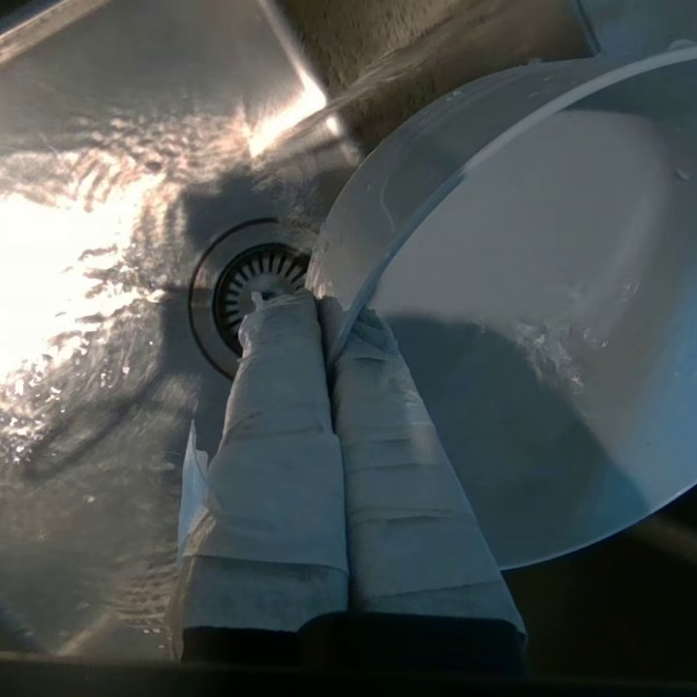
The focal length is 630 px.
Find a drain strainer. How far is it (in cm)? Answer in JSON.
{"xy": [253, 262], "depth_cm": 43.6}
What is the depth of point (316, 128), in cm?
43.4
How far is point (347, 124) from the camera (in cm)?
43.3
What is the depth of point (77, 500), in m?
0.423
